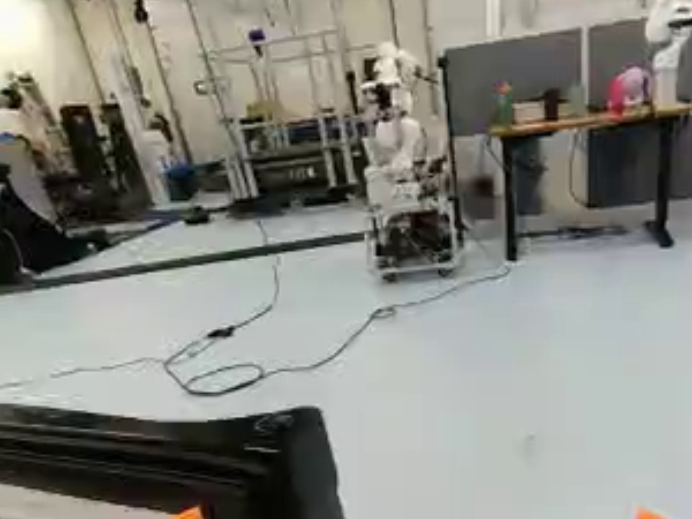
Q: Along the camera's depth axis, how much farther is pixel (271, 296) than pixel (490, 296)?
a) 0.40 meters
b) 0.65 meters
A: b)
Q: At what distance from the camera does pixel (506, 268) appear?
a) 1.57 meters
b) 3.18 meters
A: b)
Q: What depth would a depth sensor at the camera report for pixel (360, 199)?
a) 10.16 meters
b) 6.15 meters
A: b)
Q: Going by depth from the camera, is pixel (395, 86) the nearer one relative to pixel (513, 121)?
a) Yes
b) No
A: a)
